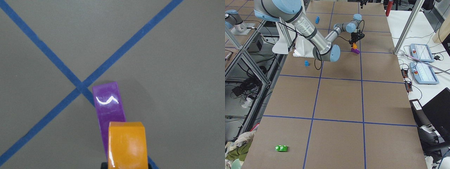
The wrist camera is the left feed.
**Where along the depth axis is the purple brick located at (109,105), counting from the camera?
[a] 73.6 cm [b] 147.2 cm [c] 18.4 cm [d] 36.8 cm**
[c] 18.4 cm

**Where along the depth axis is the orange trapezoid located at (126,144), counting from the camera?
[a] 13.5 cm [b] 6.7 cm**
[a] 13.5 cm

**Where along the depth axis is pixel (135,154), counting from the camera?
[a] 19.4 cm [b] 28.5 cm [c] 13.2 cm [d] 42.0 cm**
[c] 13.2 cm

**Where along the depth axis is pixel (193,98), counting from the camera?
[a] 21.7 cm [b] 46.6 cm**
[a] 21.7 cm

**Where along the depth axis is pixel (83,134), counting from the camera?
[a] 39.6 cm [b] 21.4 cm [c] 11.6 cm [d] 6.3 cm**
[b] 21.4 cm

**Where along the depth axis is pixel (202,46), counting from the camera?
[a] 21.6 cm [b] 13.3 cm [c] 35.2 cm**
[a] 21.6 cm

